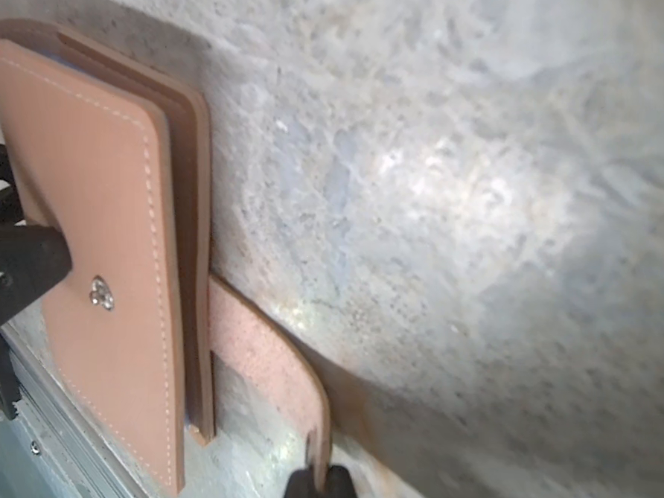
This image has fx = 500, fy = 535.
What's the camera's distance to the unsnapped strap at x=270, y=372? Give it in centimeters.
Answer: 11.6
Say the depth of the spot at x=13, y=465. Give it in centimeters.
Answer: 47.2
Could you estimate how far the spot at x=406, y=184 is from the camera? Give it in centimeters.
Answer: 7.5
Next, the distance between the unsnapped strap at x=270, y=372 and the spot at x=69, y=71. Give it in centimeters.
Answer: 7.6
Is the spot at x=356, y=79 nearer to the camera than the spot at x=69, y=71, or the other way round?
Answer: spot at x=356, y=79
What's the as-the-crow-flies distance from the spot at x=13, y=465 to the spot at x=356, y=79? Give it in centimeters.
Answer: 54.4
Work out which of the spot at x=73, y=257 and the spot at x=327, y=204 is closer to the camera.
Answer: spot at x=327, y=204
